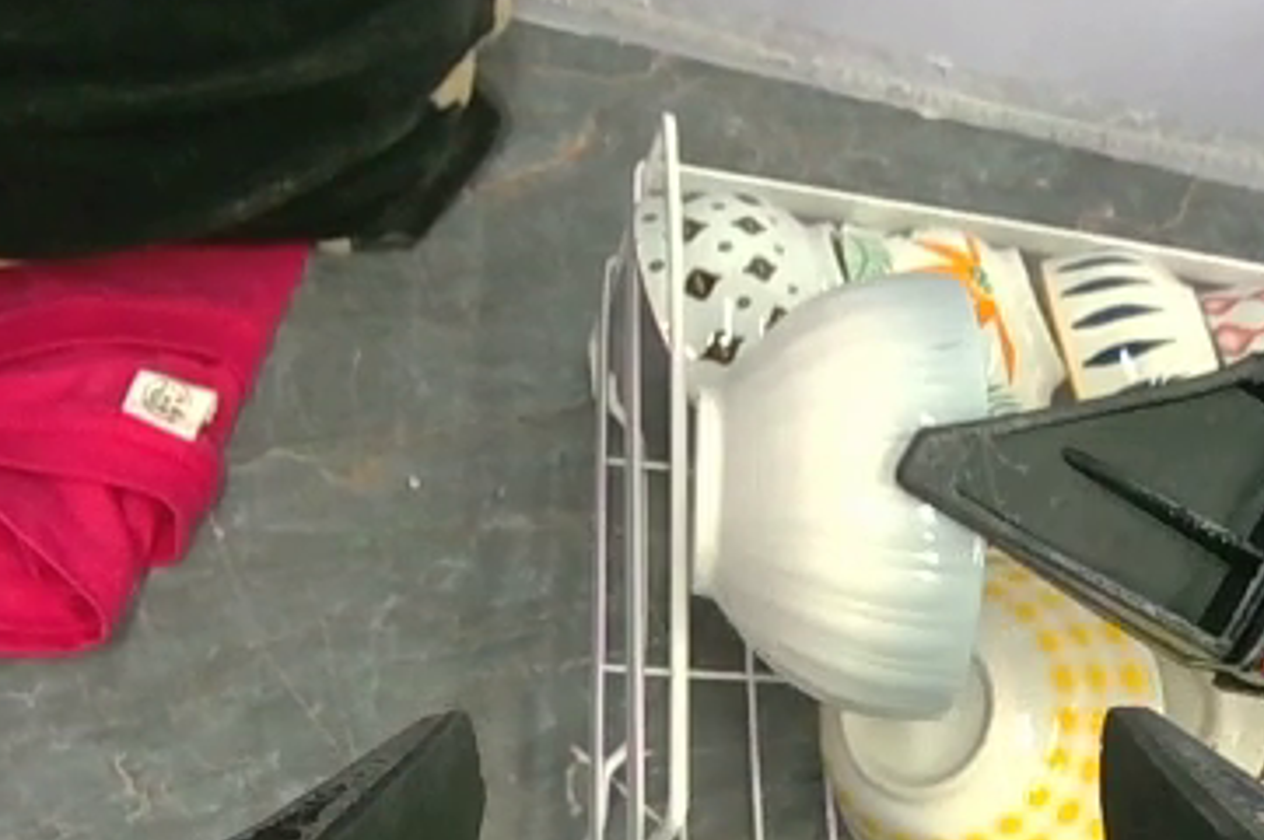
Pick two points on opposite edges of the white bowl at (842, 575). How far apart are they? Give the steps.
Real span ≈ 10.0 cm
Opposite edges: (833, 700), (842, 291)
Apparent span = sqrt((842 - 833)^2 + (700 - 291)^2) = 409 px
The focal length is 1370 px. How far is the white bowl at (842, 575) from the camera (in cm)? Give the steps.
Distance = focal length * real span / apparent span = 1370 * 10.0 / 409 = 33.5 cm
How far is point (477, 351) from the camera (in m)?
0.563
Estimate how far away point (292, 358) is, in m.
0.535
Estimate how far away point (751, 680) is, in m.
0.527
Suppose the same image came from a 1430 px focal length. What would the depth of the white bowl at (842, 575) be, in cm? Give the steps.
Distance = focal length * real span / apparent span = 1430 * 10.0 / 409 = 35.0 cm
